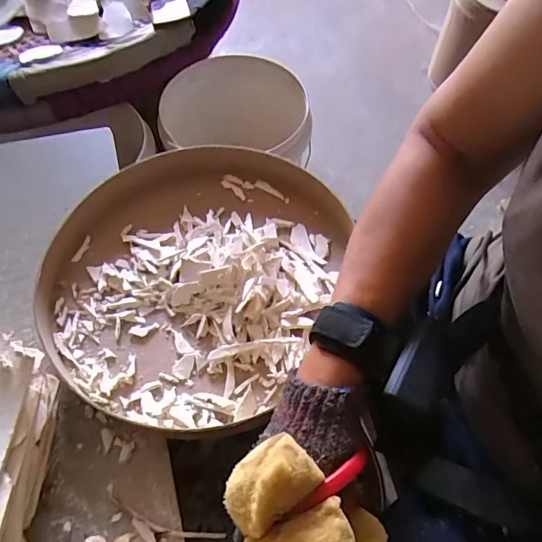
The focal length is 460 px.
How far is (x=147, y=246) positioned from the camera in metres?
0.477

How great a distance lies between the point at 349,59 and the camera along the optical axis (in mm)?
1313

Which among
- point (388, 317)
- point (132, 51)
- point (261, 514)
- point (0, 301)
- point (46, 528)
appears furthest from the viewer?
point (132, 51)

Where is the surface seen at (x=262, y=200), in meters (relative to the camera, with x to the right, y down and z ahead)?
(-0.009, -0.079, 0.513)

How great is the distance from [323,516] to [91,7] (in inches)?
37.07

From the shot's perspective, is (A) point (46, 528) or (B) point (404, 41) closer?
(A) point (46, 528)

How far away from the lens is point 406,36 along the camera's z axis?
1466 mm

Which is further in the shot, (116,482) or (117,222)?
(117,222)

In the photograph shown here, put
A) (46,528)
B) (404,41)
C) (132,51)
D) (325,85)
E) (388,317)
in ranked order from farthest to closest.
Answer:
(404,41), (325,85), (132,51), (46,528), (388,317)

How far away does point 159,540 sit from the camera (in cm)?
35.5

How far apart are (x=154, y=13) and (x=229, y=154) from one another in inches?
22.59

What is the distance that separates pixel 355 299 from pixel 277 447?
4.37 inches

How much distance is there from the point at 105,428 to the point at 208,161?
0.294 metres

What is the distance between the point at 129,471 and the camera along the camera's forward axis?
1.255 feet

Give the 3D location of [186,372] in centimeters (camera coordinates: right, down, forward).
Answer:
(-7.6, 9.2, 41.4)

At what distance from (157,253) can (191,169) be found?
110mm

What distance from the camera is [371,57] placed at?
1366 mm

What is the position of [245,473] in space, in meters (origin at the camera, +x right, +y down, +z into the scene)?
(-0.014, 0.116, 0.262)

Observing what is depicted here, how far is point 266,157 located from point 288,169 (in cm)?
2.7

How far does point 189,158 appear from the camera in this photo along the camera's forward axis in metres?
0.508

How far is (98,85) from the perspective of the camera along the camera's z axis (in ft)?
2.690

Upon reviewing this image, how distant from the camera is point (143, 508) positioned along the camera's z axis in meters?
0.370

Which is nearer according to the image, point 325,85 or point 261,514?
point 261,514
